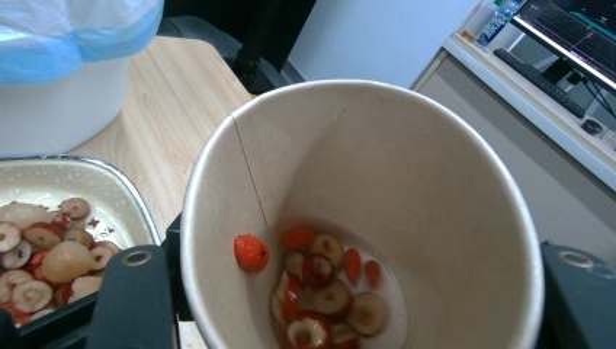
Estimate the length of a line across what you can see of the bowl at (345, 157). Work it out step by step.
Actual size: about 7.4 cm
Edge pixels: (183, 213), (528, 213)
Size in pixels = 528 - 183 = 345 px
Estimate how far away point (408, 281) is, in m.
0.12
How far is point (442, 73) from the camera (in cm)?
132.2
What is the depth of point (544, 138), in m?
1.09
